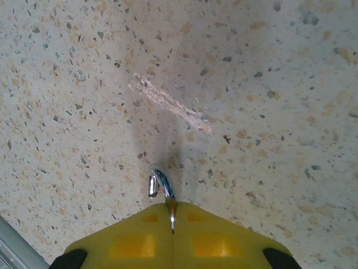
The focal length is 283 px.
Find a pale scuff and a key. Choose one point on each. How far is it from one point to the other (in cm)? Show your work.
Pale scuff: pixel (170, 104), depth ~ 9.7 cm
Key: pixel (163, 187), depth ~ 10.6 cm
Gap across the image ~ 3.1 cm
Depth gap = 10.6 - 9.7 = 0.9 cm
Straight-line distance = sqrt(gap across the image**2 + depth gap**2) = sqrt(3.1**2 + 0.9**2) = 3.2 cm
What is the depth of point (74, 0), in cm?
10.5
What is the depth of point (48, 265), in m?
0.175
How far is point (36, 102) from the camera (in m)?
0.135
